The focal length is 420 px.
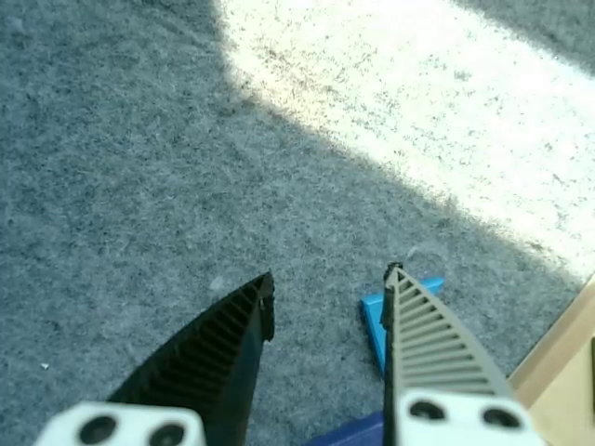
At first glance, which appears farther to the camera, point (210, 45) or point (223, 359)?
point (210, 45)

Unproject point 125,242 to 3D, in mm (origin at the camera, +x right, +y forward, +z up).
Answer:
(-68, 168, -8)

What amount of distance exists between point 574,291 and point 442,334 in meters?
0.12

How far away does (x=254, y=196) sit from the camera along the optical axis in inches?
6.75

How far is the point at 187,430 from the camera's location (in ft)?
0.22

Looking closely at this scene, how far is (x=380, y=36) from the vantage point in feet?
0.57

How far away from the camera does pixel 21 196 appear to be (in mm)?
165

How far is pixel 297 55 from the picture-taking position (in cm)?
17.2

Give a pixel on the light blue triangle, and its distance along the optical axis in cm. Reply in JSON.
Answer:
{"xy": [372, 321], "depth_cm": 16.7}

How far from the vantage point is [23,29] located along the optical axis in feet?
0.54

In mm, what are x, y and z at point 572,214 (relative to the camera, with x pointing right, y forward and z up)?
(119, 182, 4)

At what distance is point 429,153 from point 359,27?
6.0 centimetres

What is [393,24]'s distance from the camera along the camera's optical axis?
0.17m

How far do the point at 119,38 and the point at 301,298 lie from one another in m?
0.13

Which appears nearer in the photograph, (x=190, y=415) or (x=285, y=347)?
(x=190, y=415)

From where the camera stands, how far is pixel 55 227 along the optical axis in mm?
166

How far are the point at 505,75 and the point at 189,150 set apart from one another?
0.14 m

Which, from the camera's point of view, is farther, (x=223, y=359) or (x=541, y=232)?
(x=541, y=232)
